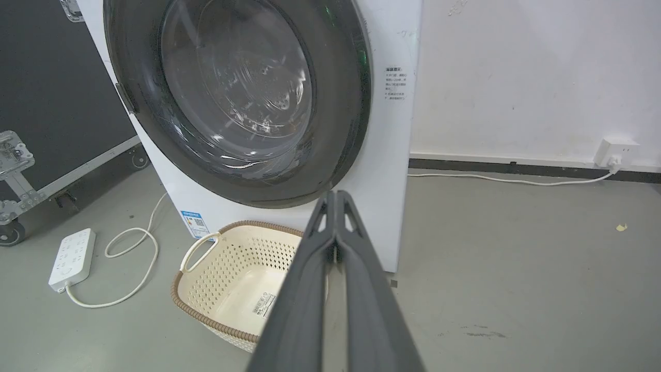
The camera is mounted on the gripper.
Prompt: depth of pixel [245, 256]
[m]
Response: That's 0.670 m.

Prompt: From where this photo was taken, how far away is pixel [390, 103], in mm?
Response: Approximately 386 mm.

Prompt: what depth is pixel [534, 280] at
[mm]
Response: Roughly 591 mm from the viewpoint.

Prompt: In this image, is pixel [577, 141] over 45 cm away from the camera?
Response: Yes.

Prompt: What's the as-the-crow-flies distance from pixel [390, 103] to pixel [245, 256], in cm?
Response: They're about 52.9 cm apart.

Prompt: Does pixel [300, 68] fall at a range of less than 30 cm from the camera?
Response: No.

